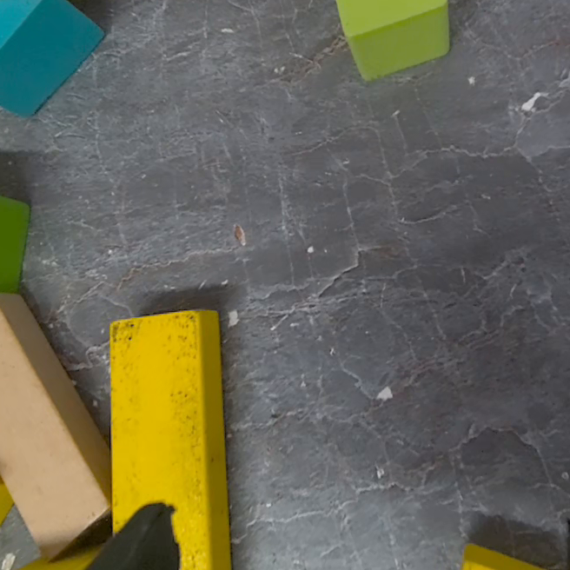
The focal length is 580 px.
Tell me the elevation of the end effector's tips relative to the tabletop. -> ~7.9cm.
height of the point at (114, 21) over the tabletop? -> ~0.0cm.
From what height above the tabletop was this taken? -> ~18.1cm.
